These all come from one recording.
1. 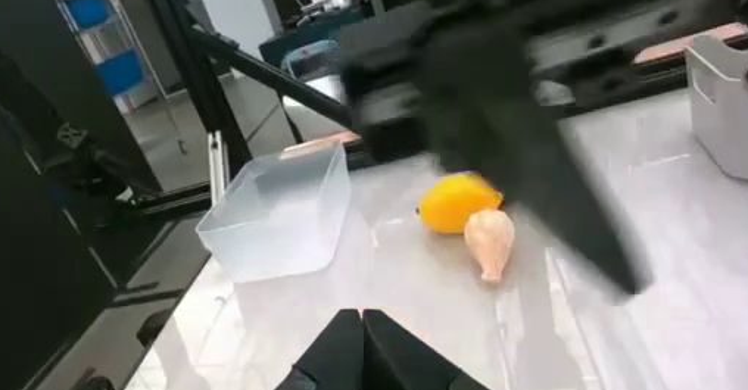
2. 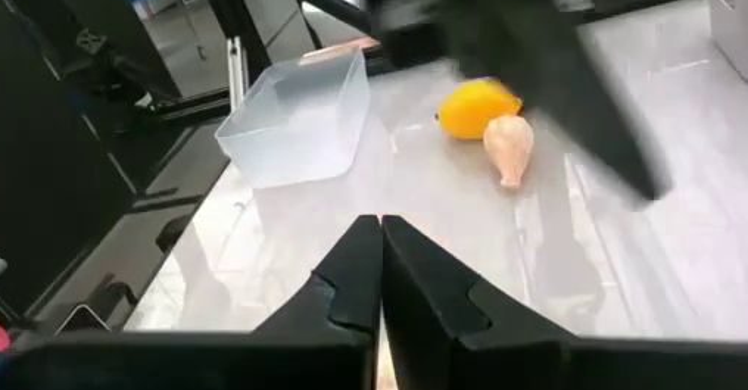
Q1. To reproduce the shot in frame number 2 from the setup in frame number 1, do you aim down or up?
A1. down

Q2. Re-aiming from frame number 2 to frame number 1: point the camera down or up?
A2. up

